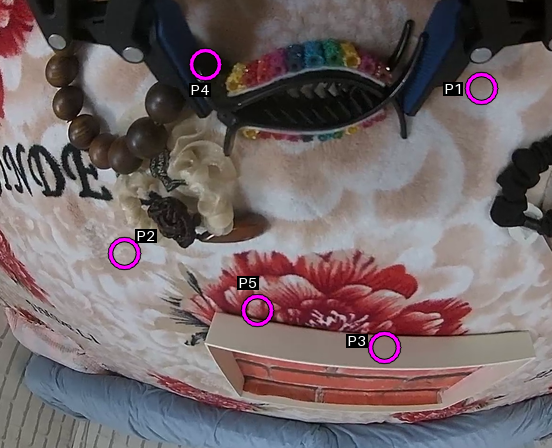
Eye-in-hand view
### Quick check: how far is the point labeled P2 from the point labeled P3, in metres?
0.237 meters

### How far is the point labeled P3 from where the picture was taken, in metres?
0.227 meters

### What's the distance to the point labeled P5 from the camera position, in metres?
0.251 meters

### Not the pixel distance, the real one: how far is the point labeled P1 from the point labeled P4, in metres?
0.109 meters

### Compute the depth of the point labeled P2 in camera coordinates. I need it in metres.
0.230 meters

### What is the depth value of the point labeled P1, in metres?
0.088 meters

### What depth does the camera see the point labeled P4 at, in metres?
0.090 meters

